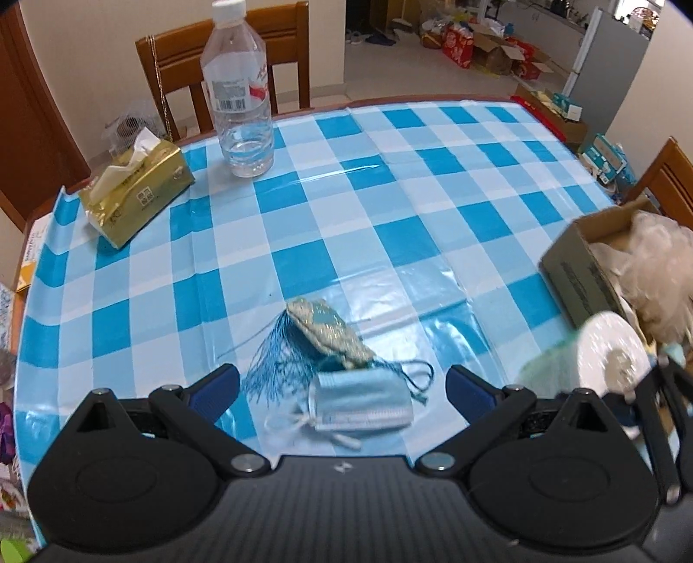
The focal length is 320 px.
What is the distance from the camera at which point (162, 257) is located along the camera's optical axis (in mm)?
318

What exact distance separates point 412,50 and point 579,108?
76.19 inches

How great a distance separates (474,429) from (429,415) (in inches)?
7.93

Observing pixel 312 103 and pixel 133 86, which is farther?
pixel 312 103

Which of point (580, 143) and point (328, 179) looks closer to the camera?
point (328, 179)

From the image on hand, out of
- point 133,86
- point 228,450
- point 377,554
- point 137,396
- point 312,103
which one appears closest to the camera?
point 377,554

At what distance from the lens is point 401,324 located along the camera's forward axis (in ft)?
0.962

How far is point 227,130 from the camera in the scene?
0.307 meters

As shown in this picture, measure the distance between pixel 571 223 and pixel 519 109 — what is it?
16.64 inches

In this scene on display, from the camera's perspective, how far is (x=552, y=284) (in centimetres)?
32.1

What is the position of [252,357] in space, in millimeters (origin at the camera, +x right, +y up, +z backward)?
(-80, -59, -272)

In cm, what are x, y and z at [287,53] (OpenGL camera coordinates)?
(-12.9, 54.4, -58.6)

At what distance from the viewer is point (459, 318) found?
0.298 m

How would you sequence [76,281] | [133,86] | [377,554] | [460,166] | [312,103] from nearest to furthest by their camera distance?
[377,554], [76,281], [460,166], [133,86], [312,103]

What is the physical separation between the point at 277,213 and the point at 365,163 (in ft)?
0.447

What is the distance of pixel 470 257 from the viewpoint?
13.11 inches

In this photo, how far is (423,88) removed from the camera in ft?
6.525

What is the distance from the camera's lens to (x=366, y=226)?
1.133ft

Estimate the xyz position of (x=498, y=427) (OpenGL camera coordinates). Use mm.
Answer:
(39, -34, -70)

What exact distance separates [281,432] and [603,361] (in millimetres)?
257

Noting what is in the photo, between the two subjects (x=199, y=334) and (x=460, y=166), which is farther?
(x=460, y=166)

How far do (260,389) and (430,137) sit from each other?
41.2cm

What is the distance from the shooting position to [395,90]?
1936 mm
